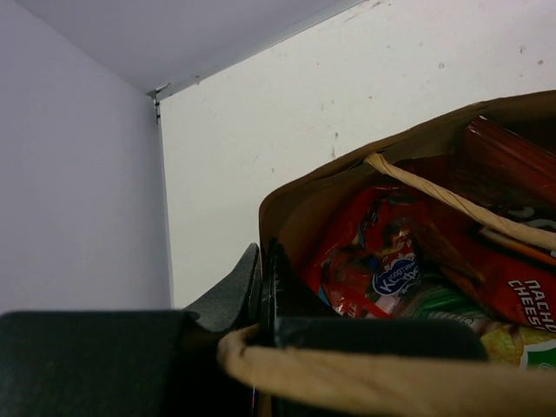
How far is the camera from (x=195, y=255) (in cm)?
53.4

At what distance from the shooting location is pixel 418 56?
0.464 metres

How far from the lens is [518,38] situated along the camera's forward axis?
0.418m

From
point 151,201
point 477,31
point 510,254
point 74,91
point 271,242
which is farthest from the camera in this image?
point 151,201

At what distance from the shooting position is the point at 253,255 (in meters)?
0.140

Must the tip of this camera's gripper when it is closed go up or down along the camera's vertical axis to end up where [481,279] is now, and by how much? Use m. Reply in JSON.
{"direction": "down", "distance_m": 0.023}

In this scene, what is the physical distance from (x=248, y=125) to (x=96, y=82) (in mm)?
270

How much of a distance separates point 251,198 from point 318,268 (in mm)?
311

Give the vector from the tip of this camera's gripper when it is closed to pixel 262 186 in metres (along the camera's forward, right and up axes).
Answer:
(0.366, -0.023, 0.062)

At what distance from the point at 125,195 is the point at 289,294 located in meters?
0.527

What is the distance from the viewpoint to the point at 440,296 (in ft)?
0.910

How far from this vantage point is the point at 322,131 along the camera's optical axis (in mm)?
495

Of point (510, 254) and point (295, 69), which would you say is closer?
point (510, 254)

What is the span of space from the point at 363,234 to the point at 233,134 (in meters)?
0.379

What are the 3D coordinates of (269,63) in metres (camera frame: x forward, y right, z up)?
(0.565, -0.023, 0.247)

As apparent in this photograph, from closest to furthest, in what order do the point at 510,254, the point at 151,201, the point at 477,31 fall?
1. the point at 510,254
2. the point at 477,31
3. the point at 151,201

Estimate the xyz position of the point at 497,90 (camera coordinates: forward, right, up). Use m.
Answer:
(0.413, 0.264, 0.149)

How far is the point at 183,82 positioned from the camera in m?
0.644

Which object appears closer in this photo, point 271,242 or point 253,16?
point 271,242

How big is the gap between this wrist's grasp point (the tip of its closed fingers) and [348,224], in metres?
0.091

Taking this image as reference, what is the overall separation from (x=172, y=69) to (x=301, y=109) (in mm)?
286

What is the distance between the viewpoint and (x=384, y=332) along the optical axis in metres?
0.033

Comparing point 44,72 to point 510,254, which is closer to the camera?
point 510,254

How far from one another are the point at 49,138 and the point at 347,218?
0.443m

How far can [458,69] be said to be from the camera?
1.437 feet

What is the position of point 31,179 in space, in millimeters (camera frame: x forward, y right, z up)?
(419, -315, 40)

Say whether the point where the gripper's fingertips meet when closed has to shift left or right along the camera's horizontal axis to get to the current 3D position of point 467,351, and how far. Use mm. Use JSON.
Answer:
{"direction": "right", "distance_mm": 26}
